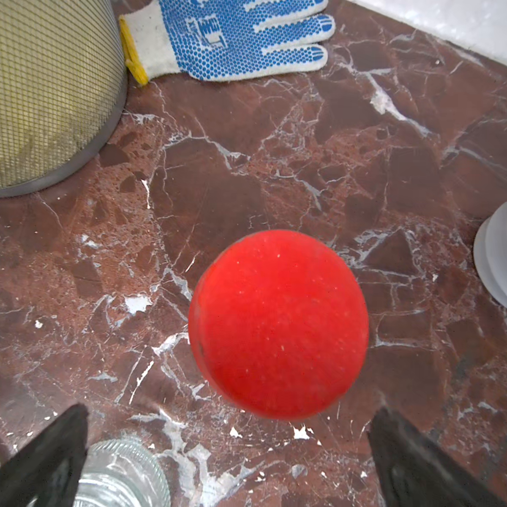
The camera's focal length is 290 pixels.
How far is the red cap from my fingertips, in inches? -> Roughly 1.4 inches
